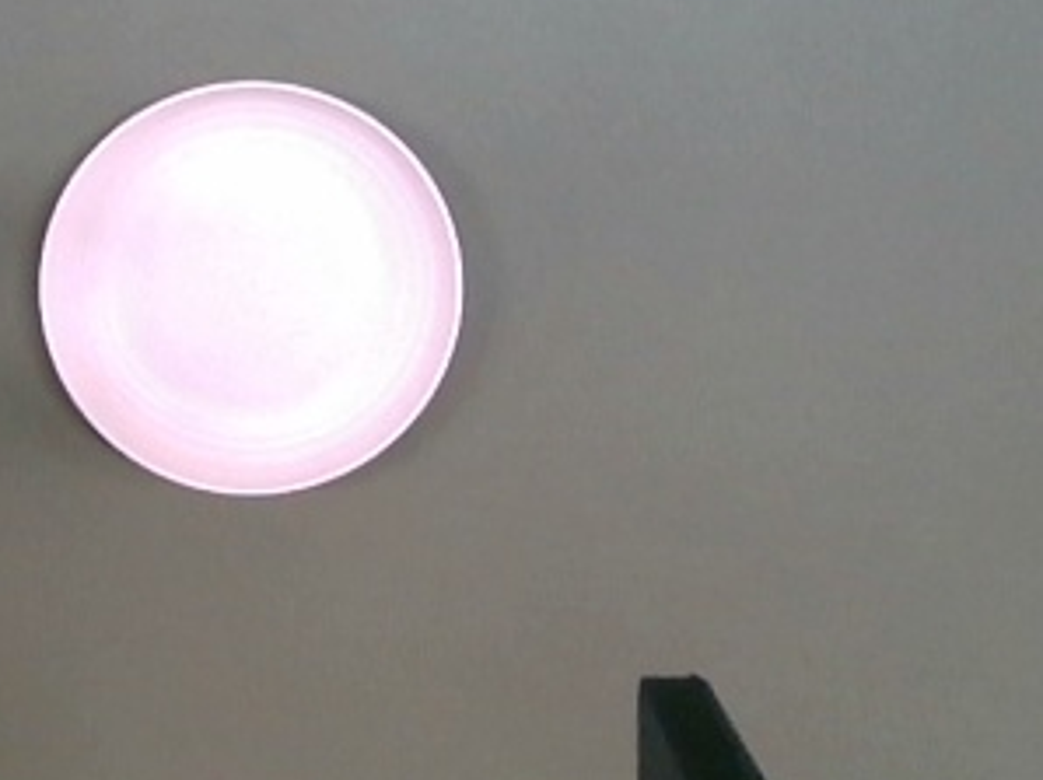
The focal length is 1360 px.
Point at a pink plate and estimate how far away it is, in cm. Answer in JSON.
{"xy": [246, 253], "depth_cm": 64.5}
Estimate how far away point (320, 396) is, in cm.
65.5
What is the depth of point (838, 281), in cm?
66.8
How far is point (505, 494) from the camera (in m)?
0.676
